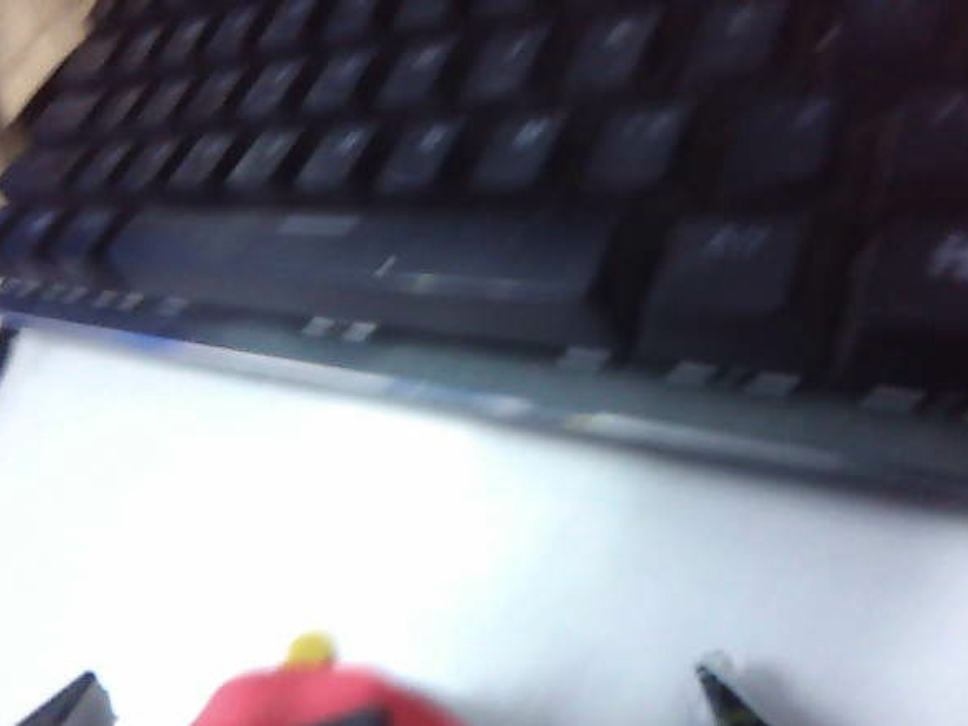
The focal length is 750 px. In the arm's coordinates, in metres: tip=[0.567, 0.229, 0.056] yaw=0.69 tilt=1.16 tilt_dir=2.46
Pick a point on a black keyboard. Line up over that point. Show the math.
Black keyboard: at (477, 198)
Going straight down, the gripper lands at: (474, 716)
Offset right in the image ~ 0.016 m
Offset up in the image ~ 0.068 m
Image right, in the arm's axes = (cos(yaw), sin(yaw)) = (cos(0.69), sin(0.69)) = (0.771, 0.637)
Image up, in the arm's axes = (-sin(yaw), cos(yaw)) = (-0.637, 0.771)
Move = offset right * image right + offset up * image up = 0.016 * (0.771, 0.637) + 0.068 * (-0.637, 0.771) = (-0.031, 0.063) m
New position = tip + move = (0.567, 0.229) + (-0.031, 0.063) = (0.536, 0.292) m
Length of the move = sqrt((-0.031)**2 + 0.063**2) = 0.070 m
Lined up before the move (within 0.02 m)? 0.070 >= 0.02, so no
